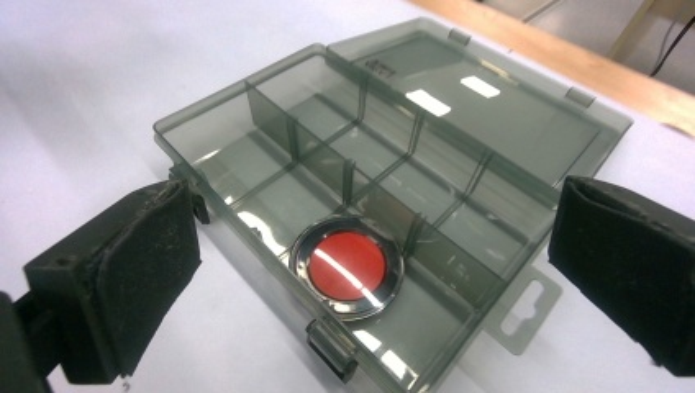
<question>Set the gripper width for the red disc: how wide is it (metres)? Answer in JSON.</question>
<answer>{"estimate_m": 0.041}</answer>
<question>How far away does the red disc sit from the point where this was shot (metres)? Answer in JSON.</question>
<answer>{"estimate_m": 0.193}</answer>
